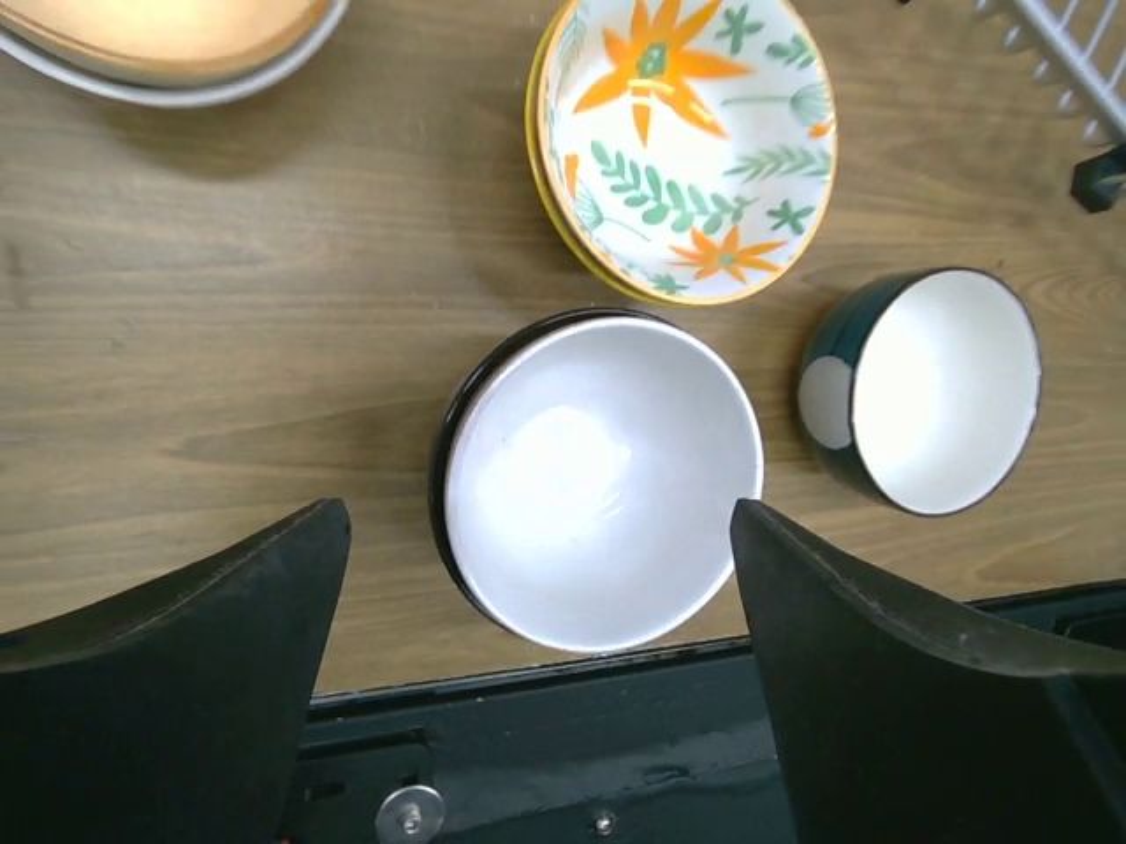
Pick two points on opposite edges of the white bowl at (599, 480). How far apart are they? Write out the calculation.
Real size ~ 11.5 cm
Edges: (532, 640), (656, 317)
Size in the image = sqrt((656 - 532)**2 + (640 - 317)**2) = 346 px
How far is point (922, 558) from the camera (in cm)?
39.7
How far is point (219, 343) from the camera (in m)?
0.254
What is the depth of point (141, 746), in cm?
7.8
